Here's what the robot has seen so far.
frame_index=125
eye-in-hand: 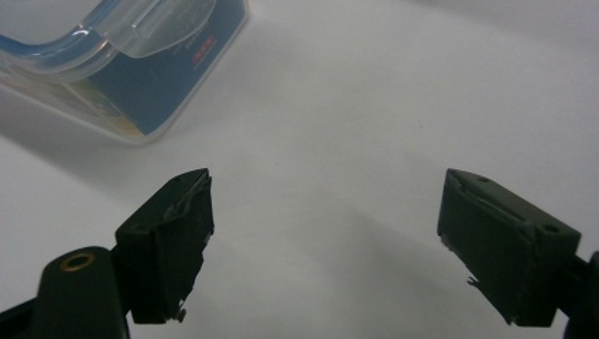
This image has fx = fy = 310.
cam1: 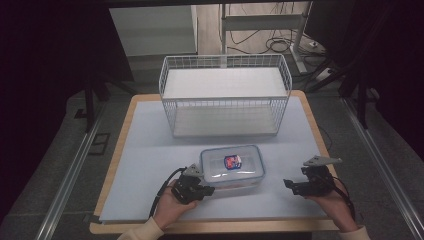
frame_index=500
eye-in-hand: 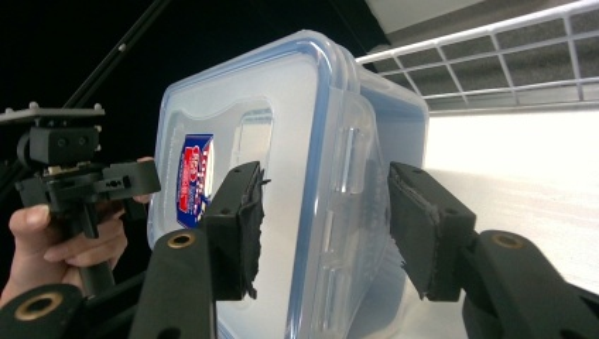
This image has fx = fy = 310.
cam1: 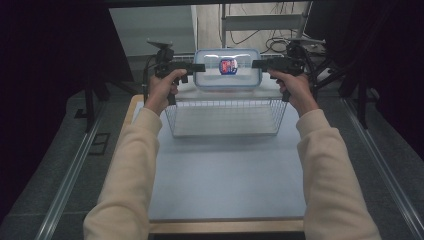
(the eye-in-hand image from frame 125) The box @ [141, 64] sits 14.3 centimeters from the camera.
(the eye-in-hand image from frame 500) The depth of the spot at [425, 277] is 7.8 centimeters.
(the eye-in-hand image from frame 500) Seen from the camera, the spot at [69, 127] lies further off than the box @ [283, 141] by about 13.4 centimeters.
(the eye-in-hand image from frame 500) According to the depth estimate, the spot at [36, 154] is 24.8 centimeters from the camera.
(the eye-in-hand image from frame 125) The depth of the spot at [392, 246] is 13.9 centimeters.
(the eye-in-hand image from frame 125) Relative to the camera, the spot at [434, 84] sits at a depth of 17.1 centimeters.
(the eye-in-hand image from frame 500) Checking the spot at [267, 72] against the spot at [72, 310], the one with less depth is the spot at [72, 310].
